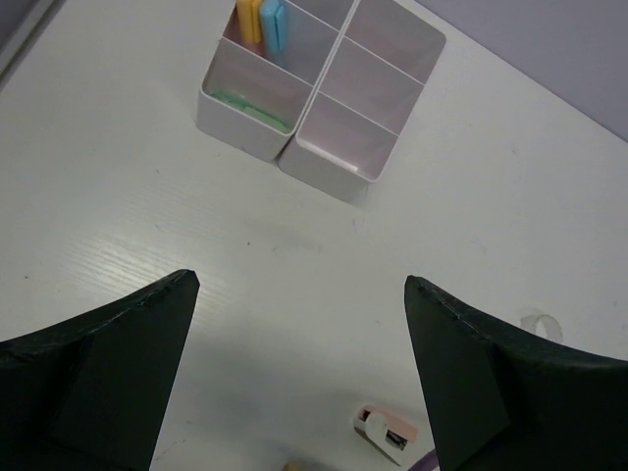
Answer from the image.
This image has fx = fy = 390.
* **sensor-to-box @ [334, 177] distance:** 0.399 meters.
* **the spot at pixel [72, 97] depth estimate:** 0.366 meters.
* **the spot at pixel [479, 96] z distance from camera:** 0.559 meters.
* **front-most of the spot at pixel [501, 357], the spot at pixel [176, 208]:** The spot at pixel [501, 357].
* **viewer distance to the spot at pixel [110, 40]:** 0.390 meters.
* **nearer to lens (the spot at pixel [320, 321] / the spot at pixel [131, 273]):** The spot at pixel [131, 273].
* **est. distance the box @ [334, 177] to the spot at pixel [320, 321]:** 0.152 meters.
